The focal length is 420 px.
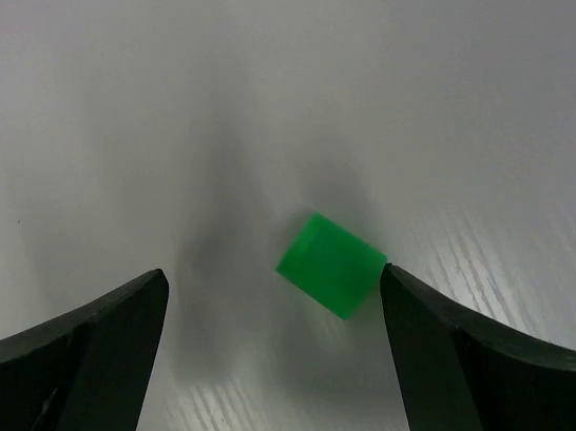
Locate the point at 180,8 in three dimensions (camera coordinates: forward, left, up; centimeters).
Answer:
(16.8, 4.3, 8.3)

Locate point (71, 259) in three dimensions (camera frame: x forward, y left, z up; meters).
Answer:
(0.168, 0.088, -0.018)

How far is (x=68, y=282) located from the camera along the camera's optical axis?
0.551 ft

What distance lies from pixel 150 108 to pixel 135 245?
55 millimetres

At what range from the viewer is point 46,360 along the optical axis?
0.076 metres

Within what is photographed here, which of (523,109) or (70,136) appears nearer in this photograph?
(523,109)

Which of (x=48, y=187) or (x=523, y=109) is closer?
(x=523, y=109)

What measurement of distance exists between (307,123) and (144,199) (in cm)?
7.1

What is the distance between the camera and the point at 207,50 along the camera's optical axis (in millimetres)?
166

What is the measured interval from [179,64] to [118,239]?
0.243 feet

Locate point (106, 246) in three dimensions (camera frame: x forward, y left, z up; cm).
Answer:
(16.7, 7.3, -1.2)

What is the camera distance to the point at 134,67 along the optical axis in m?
0.169

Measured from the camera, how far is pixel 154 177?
0.166 meters

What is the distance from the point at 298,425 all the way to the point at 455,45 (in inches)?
5.99

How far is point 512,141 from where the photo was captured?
0.149m

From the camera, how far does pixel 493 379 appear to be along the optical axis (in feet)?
0.220

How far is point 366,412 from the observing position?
0.150 m

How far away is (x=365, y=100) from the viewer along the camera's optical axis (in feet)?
0.514

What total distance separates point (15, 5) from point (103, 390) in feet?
0.560

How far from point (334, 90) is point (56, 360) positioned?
0.413 ft
